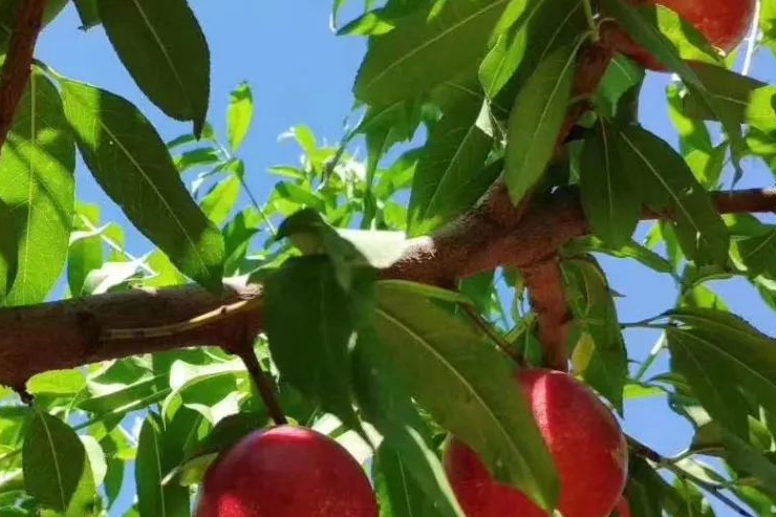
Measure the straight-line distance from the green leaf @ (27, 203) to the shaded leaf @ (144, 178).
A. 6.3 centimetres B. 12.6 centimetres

A

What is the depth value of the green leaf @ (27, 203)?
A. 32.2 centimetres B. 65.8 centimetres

B

